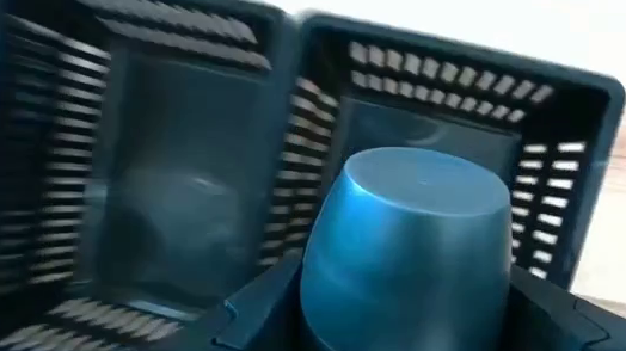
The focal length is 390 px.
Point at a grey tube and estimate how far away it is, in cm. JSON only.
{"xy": [406, 275], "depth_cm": 6.9}
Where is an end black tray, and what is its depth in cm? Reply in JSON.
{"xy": [575, 127], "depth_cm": 14.3}
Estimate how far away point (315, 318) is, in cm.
7.8
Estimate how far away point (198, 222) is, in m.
0.20
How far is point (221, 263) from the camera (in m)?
0.20
